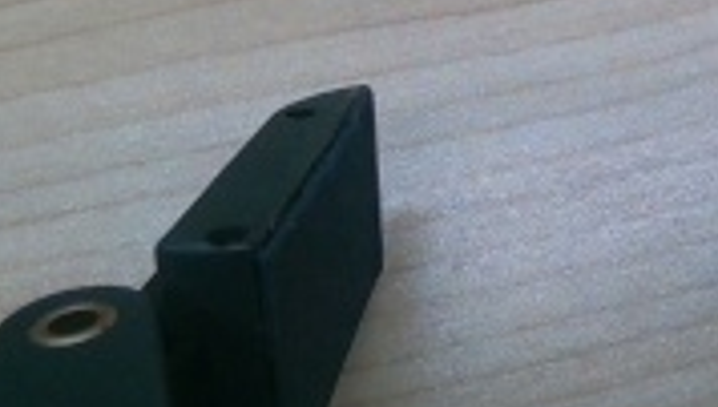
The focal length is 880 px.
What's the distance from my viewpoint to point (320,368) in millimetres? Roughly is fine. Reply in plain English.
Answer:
The picture puts point (320,368) at a depth of 83 mm.
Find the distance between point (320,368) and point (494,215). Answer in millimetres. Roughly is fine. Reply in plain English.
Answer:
The distance of point (320,368) from point (494,215) is about 37 mm.
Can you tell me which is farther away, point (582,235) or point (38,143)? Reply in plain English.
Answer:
Ranking point (582,235) and point (38,143) by depth, the farther comes out as point (38,143).
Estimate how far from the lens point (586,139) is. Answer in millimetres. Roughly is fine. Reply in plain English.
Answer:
In camera coordinates, point (586,139) has a depth of 113 mm.
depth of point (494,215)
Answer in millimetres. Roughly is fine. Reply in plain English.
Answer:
Point (494,215) lies at roughly 111 mm from the camera.
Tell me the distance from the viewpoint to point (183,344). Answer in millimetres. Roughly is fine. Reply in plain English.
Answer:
The distance from the camera to point (183,344) is 75 mm.
